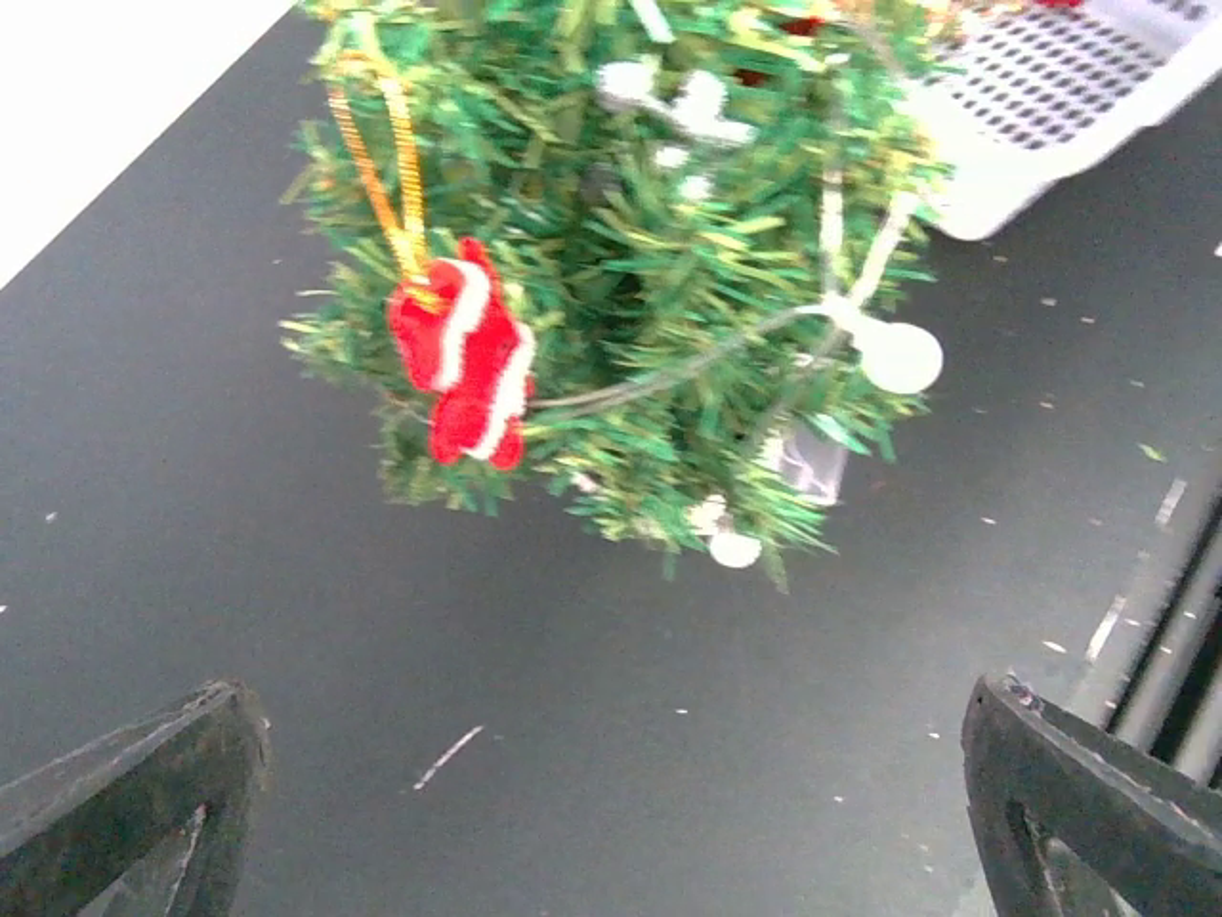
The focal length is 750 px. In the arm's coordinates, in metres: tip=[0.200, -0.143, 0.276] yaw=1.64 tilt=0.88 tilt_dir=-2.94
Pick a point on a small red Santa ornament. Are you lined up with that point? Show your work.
Small red Santa ornament: pixel (464, 352)
Where the gripper would land if lowered straight down: (713, 780)
Offset right in the picture ≈ -0.035 m
Offset up in the picture ≈ 0.071 m
Picture right, in the arm's axes = (cos(yaw), sin(yaw)) = (cos(1.64), sin(1.64)) = (-0.069, 0.998)
Picture up, in the arm's axes = (-sin(yaw), cos(yaw)) = (-0.998, -0.069)
Move = offset right · picture right + offset up · picture up = -0.035 · (-0.069, 0.998) + 0.071 · (-0.998, -0.069) = (-0.068, -0.040) m
Target = tip + move = (0.200, -0.143) + (-0.068, -0.040) = (0.132, -0.183) m
Distance to move = √((-0.068)² + (-0.040)²) = 0.079 m
Lined up (within 0.02 m)? 0.079 ≥ 0.02, so no
